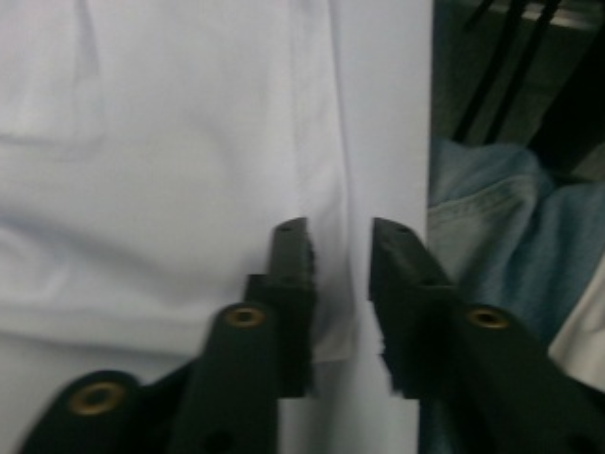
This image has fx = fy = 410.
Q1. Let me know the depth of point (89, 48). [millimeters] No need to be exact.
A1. The camera is 144 millimeters from point (89, 48).

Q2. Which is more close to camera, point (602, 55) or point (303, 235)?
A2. Point (303, 235) sits closer.

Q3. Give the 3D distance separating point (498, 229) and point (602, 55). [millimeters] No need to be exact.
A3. I'd say 192 millimeters.

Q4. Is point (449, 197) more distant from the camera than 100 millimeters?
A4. Yes.

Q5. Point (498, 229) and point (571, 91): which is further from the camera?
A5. The farther one is point (571, 91).

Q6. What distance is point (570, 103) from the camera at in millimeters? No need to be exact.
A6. Maybe 334 millimeters.

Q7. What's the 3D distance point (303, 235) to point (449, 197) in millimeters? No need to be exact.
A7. I get 153 millimeters.

